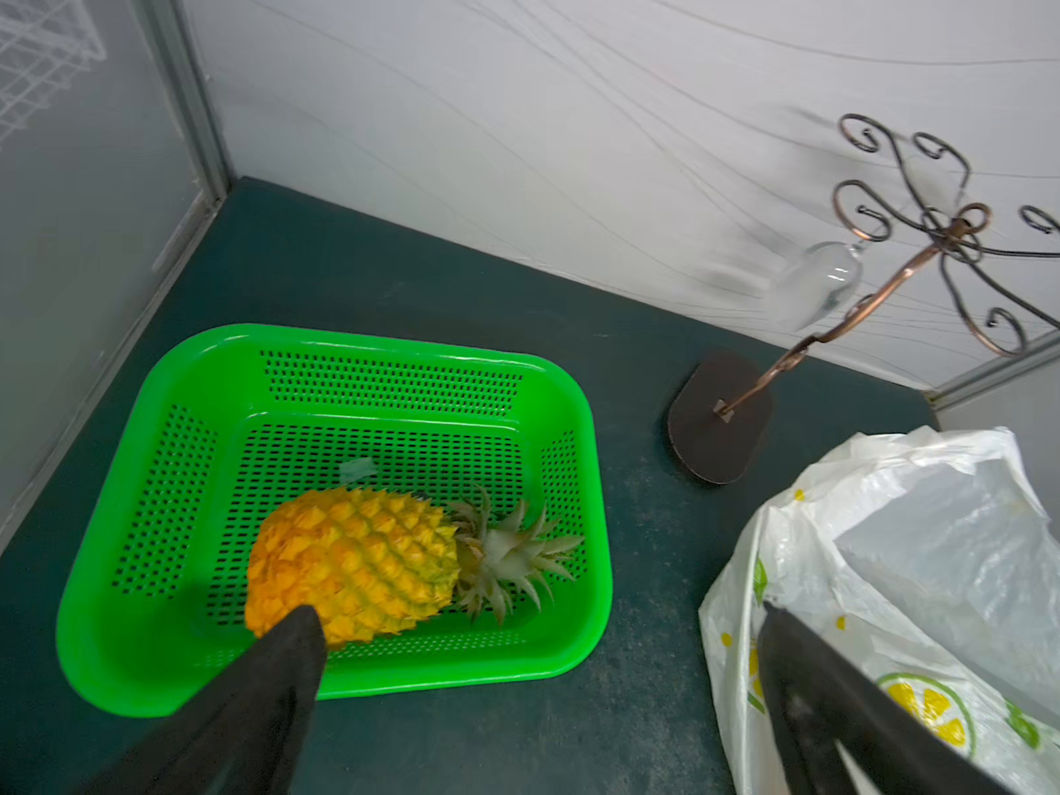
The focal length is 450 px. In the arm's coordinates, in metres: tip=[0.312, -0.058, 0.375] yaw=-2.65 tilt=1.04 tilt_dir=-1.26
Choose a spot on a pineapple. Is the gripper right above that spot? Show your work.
Pineapple: at (362, 553)
Going straight down, the gripper lands at: (430, 664)
Gap right in the picture ≈ -0.056 m
Gap up in the picture ≈ 0.064 m
Picture right, in the arm's axes = (cos(yaw), sin(yaw)) = (cos(-2.65), sin(-2.65)) = (-0.882, -0.472)
Picture up, in the arm's axes = (-sin(yaw), cos(yaw)) = (0.472, -0.882)
Move = gap right × picture right + gap up × picture up = -0.056 × (-0.882, -0.472) + 0.064 × (0.472, -0.882) = (0.080, -0.030) m
New position = tip + move = (0.312, -0.058) + (0.080, -0.030) = (0.392, -0.088) m
Length of the move = √(0.080² + (-0.030)²) = 0.085 m
Lined up (within 0.02 m)? 0.085 ≥ 0.02, so no
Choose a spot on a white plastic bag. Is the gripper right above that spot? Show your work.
White plastic bag: at (897, 489)
Going straight down, the gripper lands at: (430, 664)
Gap right in the picture ≈ 0.335 m
Gap up in the picture ≈ 0.107 m
Picture right, in the arm's axes = (cos(yaw), sin(yaw)) = (cos(-2.65), sin(-2.65)) = (-0.882, -0.472)
Picture up, in the arm's axes = (-sin(yaw), cos(yaw)) = (0.472, -0.882)
Move = gap right × picture right + gap up × picture up = 0.335 × (-0.882, -0.472) + 0.107 × (0.472, -0.882) = (-0.245, -0.252) m
New position = tip + move = (0.312, -0.058) + (-0.245, -0.252) = (0.067, -0.310) m
Length of the move = √((-0.245)² + (-0.252)²) = 0.351 m
Lined up (within 0.02 m)? 0.351 ≥ 0.02, so no
